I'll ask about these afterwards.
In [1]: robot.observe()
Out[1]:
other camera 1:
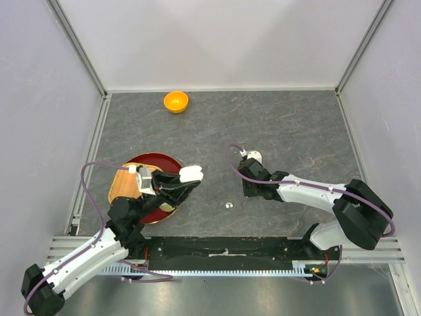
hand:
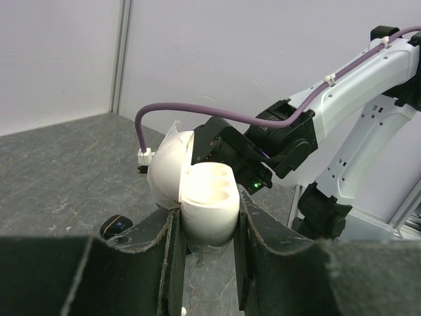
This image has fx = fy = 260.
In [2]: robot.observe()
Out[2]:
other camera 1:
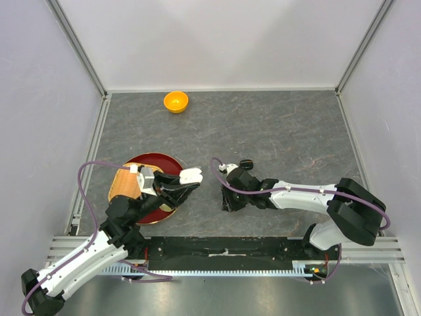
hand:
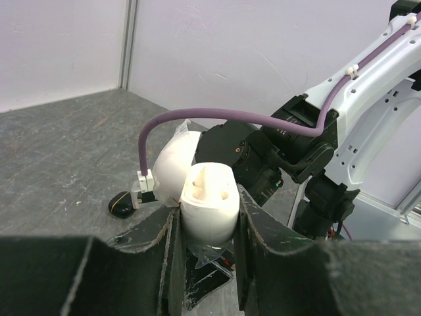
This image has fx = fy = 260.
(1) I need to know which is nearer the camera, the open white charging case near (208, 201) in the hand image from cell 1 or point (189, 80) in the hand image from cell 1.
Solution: open white charging case near (208, 201) in the hand image from cell 1
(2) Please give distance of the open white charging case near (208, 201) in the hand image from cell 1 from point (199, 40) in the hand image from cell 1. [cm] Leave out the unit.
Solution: 79.8
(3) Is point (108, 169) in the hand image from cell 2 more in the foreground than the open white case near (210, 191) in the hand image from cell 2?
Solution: no
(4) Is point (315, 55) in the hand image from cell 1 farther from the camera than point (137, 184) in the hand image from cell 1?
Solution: yes
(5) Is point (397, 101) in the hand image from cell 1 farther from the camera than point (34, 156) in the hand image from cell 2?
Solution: no
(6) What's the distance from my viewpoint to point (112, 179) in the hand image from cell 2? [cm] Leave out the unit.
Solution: 52.4
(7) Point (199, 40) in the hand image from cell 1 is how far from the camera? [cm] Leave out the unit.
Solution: 79.9
